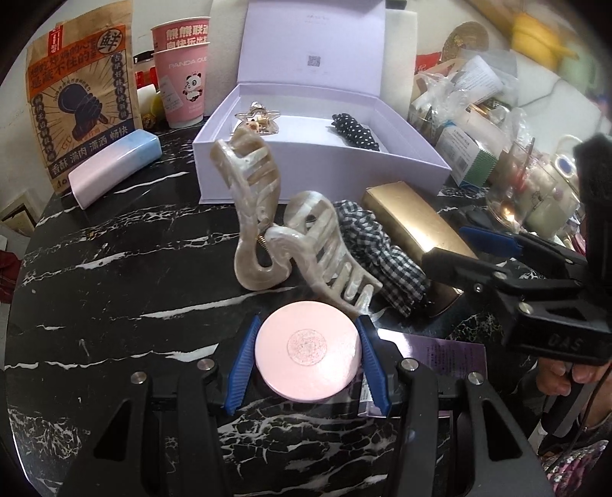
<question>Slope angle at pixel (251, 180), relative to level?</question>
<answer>67°</answer>
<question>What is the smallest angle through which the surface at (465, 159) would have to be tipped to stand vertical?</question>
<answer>0°</answer>
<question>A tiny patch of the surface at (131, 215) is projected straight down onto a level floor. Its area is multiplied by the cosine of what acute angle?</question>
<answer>0°</answer>
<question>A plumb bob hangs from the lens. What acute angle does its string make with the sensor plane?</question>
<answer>51°</answer>
